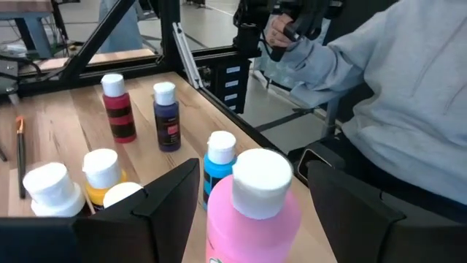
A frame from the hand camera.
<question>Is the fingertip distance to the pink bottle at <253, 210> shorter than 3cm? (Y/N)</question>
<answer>Y</answer>
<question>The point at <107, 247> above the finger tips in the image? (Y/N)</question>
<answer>N.</answer>
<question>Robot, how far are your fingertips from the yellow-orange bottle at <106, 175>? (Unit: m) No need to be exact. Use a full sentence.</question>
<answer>Measured at the fingertips, my distance to the yellow-orange bottle at <106, 175> is 0.14m.</answer>
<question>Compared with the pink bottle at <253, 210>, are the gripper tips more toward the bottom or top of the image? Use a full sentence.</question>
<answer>The gripper tips are closer to the top edge than the pink bottle at <253, 210>.</answer>
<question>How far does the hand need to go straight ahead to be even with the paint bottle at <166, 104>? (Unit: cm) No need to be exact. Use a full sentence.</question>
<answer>The fingertips would come level with the paint bottle at <166, 104> after a forward move of 20cm.</answer>
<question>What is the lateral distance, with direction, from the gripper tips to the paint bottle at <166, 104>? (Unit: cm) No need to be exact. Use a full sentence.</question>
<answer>With respect to the gripper tips, the lateral displacement of the paint bottle at <166, 104> is 10cm to the left.</answer>
